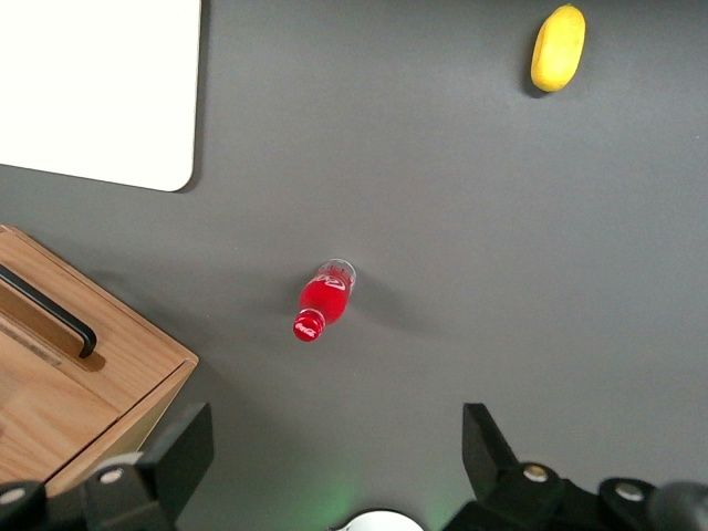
<question>Let me check the distance from the cream tray at pixel 89,83 to the red bottle at pixel 321,299. Report lengths in centimeters. Just the number.</question>
<answer>43.1</answer>
<question>Let me check the distance from the yellow lemon at pixel 556,47 to the cabinet at pixel 77,387. Report lengths in centimeters. Just the number.</question>
<answer>66.0</answer>
<question>Let me check the distance from pixel 569,23 to pixel 352,325. Report lengths in centimeters. Just the number.</question>
<answer>45.7</answer>
<question>Let me check the distance from pixel 139,495 to pixel 501,424. Report lengths in centimeters. Just the number.</question>
<answer>63.7</answer>
<question>Let me check the distance from pixel 136,404 to pixel 329,378. Report lengths in centimeters. Just the number.</question>
<answer>25.9</answer>
<question>Which is nearer to us in this shot, the cabinet at pixel 77,387 or the cream tray at pixel 89,83?</question>
<answer>cabinet</answer>
<question>So how far away from us is the red bottle at pixel 321,299 in this picture, in centimeters? Just the number.</question>
<answer>46.4</answer>
